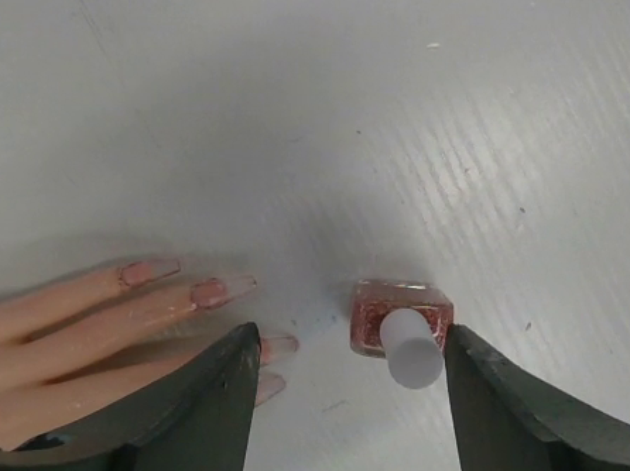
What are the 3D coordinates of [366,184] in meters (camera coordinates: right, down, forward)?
(0.020, -0.019, 0.210)

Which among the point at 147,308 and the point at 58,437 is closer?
the point at 58,437

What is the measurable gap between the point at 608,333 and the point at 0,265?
241 mm

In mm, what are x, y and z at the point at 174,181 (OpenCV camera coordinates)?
(-53, -20, 215)

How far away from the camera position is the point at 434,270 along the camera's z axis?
213 millimetres

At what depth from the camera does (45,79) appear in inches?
8.42

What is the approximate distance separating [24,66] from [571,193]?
209mm

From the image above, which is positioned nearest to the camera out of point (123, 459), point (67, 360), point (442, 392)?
point (123, 459)

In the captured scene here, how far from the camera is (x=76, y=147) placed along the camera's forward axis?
0.216 metres

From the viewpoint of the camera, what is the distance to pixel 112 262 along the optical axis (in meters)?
0.221

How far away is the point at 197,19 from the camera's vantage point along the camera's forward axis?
207mm

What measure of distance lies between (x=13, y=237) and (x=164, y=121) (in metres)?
0.075

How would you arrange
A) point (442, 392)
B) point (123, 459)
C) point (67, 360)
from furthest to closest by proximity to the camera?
point (442, 392), point (67, 360), point (123, 459)

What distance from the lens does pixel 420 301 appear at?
0.192 m

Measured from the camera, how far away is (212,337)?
0.718 ft

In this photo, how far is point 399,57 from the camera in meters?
0.204

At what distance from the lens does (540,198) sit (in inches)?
8.13

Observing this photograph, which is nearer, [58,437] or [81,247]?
[58,437]

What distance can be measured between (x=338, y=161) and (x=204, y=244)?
0.061 metres

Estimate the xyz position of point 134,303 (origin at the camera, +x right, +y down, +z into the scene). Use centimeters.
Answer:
(-6.4, 2.5, 20.3)

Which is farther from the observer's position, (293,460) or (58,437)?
(293,460)

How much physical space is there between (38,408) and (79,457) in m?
0.155

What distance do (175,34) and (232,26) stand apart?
0.068 feet
